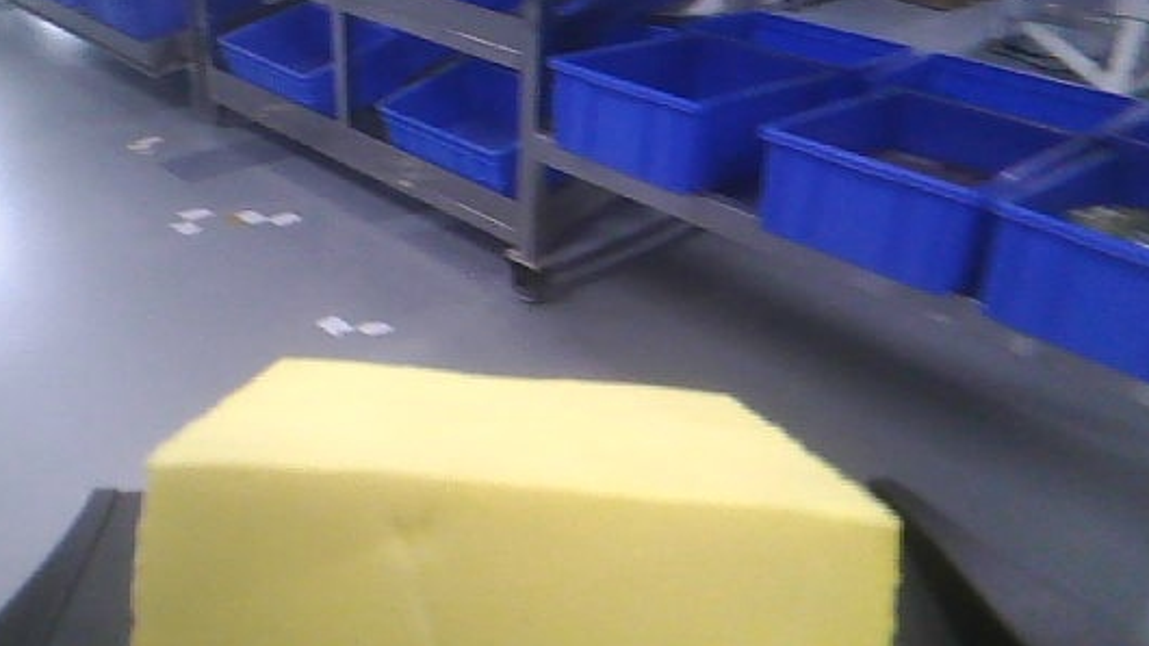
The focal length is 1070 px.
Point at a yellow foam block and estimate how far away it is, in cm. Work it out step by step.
Pixel: (506, 605)
Edges: (133, 590), (896, 590)
Span in pixels = 896 - 133 = 763 px
True span: about 5.9 cm
Distance = focal length * true span / span in pixels = 1070 * 5.9 / 763 = 8.3 cm
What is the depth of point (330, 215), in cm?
257.5
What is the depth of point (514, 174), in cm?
228.0
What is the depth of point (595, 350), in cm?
204.8
